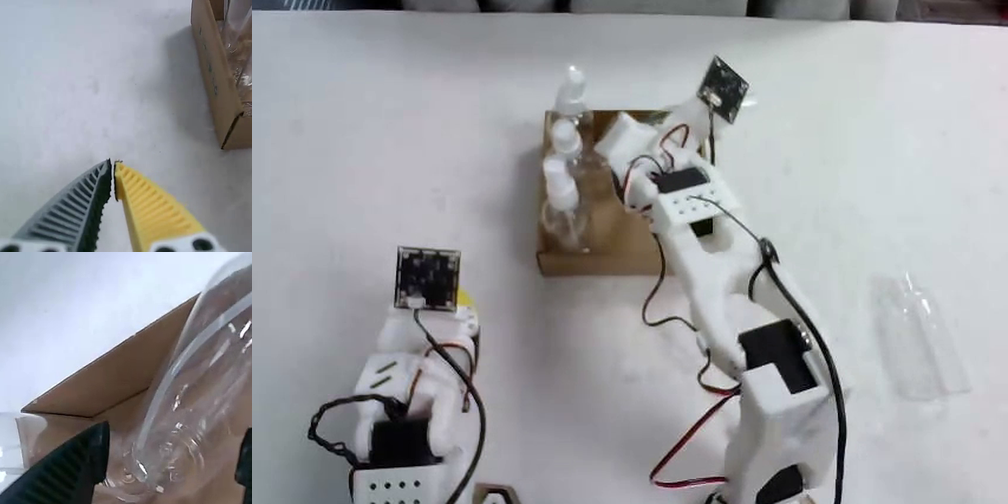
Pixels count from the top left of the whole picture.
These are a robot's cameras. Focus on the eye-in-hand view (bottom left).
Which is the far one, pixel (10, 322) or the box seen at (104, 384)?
pixel (10, 322)
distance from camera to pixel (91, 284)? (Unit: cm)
26.4
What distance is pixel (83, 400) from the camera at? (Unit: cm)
19.8
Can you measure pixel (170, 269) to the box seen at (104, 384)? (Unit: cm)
8.3
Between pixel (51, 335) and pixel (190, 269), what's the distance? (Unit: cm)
12.0
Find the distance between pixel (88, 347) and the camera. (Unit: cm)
25.4
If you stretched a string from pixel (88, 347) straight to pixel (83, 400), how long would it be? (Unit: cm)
6.5
